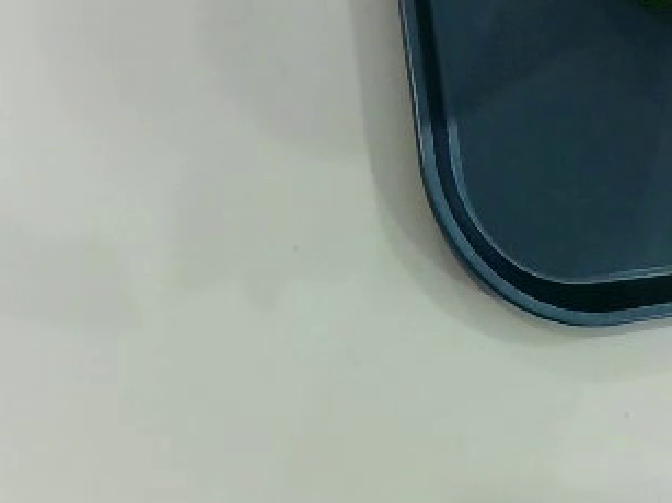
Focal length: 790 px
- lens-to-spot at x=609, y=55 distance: 27.6 centimeters
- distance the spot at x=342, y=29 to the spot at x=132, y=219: 9.6 centimeters
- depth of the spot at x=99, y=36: 25.3 centimeters
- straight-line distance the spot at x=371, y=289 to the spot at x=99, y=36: 12.6 centimeters
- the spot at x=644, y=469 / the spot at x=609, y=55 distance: 15.5 centimeters
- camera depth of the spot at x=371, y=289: 26.1 centimeters
